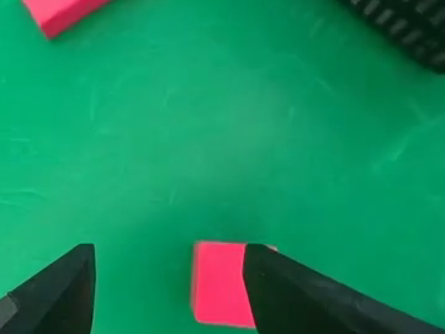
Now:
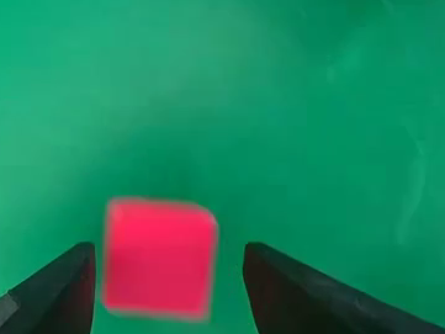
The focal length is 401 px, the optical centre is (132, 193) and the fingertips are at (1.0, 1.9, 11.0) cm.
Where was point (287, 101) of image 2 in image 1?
[339, 185]
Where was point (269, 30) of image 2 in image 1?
[323, 131]
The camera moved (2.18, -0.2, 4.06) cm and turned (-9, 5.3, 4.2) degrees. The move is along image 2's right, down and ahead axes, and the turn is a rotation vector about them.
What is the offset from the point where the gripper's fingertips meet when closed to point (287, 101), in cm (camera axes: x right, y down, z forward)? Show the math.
In image 1: (339, 185)
Lens distortion: small
Corrected for the turn = (339, 185) rotated by (9, -5.3, -4.2) degrees = (294, 109)
Disparity in y = 109 - 101 = 8 px, too small to triangulate
Depth ≈ 14.8 cm
Right of the camera = (x - centre x) × depth / focal length = (287 - 132) × 14.8 / 401 = 5.7 cm
Down from the camera = (y - centre y) × depth / focal length = (101 - 193) × 14.8 / 401 = -3.4 cm
From the fingertips = (right, down, depth) - fingertips = (5.7, -3.4, 14.8) - (1.0, 1.9, 11.0) = (4.7, -5.3, 3.8) cm
Between the fingers? no
